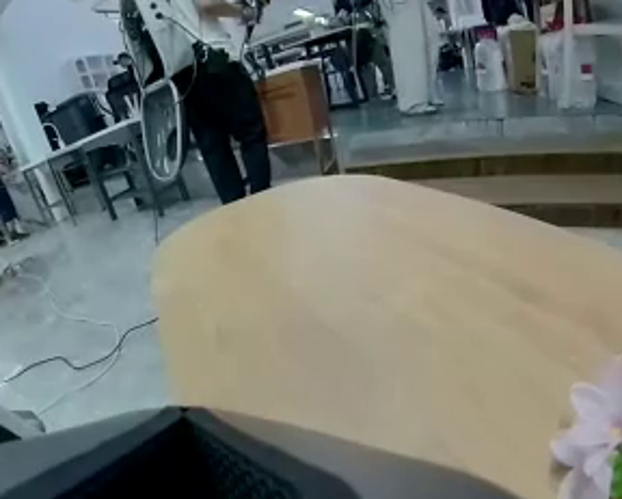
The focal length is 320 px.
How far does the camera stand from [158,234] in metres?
1.968

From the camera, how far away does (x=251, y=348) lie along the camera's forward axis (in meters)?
0.321

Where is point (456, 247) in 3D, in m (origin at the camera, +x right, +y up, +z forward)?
(0.183, 0.003, 0.429)

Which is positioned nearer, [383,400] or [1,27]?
[383,400]

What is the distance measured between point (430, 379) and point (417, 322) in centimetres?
6.7

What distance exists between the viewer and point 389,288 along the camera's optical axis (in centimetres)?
37.9

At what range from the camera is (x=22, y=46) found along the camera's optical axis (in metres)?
2.591

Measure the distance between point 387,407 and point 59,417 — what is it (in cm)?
101.4

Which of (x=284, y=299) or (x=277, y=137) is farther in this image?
(x=277, y=137)

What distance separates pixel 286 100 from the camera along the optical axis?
5.356ft

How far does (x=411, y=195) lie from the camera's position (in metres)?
0.593

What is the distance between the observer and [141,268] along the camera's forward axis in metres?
1.554

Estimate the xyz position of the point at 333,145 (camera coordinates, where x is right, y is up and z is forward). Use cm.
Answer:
(15.7, 62.9, 204.5)

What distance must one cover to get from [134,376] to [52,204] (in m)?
3.333

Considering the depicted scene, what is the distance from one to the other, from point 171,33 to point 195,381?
1316mm

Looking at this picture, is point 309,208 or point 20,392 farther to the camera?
point 20,392

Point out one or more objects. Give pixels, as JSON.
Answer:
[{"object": "pink artificial flower", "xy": [614, 446]}]

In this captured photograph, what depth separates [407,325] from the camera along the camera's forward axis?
32.5cm
